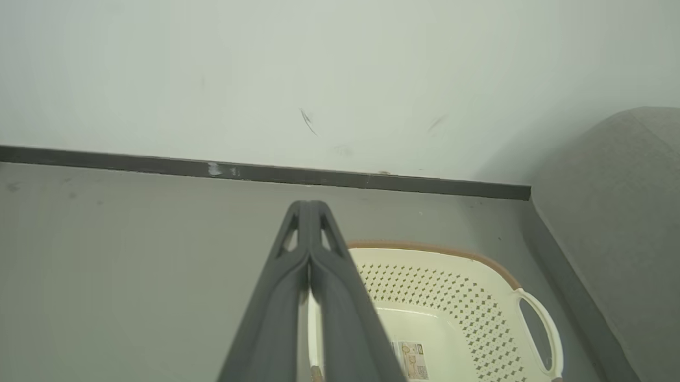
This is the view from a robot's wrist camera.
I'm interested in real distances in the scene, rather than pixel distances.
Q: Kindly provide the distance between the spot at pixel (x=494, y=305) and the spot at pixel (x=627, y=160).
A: That's roughly 29.1 centimetres.
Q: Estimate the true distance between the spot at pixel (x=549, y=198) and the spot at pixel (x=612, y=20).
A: Just about 31.5 centimetres.
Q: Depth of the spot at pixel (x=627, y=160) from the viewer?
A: Estimated at 48.0 centimetres.
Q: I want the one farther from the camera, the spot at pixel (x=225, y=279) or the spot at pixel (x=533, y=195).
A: It would be the spot at pixel (x=533, y=195).
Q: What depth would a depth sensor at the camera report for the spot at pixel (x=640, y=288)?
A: That's 44.6 centimetres.
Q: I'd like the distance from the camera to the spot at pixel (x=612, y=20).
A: That's 50.8 centimetres.
